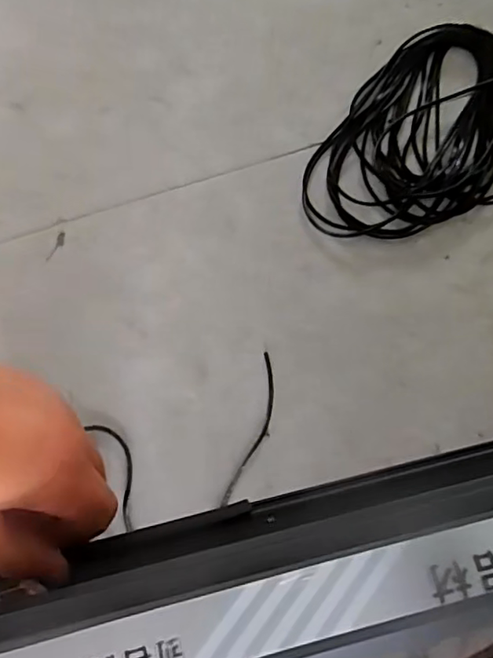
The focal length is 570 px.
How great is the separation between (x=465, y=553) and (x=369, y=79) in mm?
1291

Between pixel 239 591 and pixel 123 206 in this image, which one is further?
pixel 123 206

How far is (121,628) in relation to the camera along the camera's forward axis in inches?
8.40

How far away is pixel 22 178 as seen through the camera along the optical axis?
1.232m

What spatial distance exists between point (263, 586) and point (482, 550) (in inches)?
3.39

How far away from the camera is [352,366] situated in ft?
3.597

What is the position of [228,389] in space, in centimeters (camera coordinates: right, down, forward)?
(-3.4, 11.8, 111.2)

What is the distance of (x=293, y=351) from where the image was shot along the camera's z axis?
3.644 feet

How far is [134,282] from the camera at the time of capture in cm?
118.4

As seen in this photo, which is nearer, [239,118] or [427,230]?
[427,230]

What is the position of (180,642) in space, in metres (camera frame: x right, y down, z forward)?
(-0.025, 0.116, 0.211)

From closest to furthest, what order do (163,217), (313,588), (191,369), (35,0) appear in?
(313,588)
(191,369)
(163,217)
(35,0)

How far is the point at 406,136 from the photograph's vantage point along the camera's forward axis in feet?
4.094

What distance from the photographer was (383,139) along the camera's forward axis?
1235mm

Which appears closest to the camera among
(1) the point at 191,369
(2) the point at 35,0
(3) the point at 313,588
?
(3) the point at 313,588

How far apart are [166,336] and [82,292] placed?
0.199 m

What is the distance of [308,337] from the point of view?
1111 millimetres

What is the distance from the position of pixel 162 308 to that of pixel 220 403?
0.229 m

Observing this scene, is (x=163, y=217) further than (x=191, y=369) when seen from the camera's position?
Yes

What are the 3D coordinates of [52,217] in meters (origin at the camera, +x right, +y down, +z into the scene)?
(-0.416, -0.240, 1.223)

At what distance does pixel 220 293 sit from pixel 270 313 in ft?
0.372

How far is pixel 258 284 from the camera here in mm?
1164

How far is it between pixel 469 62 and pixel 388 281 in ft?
1.888
